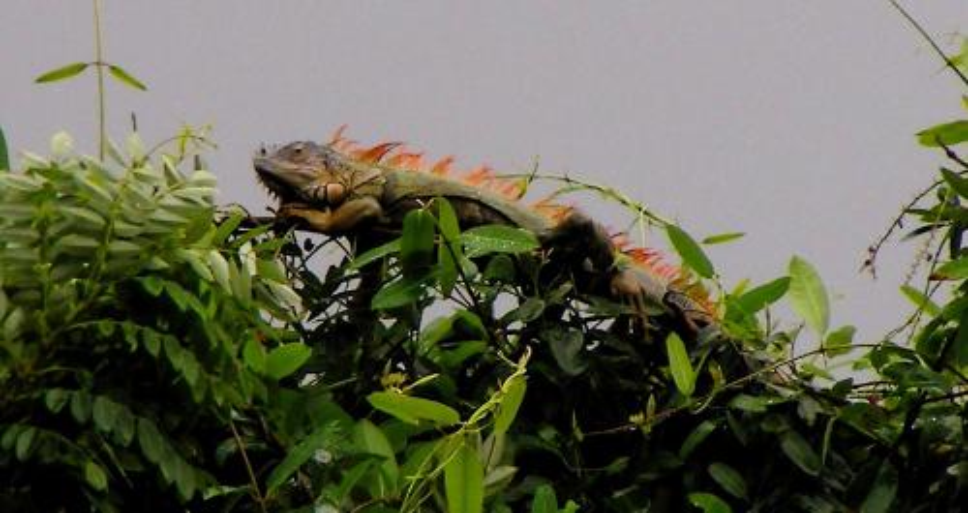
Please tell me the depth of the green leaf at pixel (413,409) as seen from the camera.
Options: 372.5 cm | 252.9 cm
252.9 cm
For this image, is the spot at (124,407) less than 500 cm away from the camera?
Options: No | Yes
Yes
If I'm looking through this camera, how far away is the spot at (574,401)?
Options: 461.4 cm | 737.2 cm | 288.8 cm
288.8 cm
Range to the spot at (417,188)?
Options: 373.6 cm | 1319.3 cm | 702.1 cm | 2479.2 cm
373.6 cm
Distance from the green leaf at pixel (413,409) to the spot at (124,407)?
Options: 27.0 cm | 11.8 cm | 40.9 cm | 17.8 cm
27.0 cm
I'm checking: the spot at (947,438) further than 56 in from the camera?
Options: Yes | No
Yes
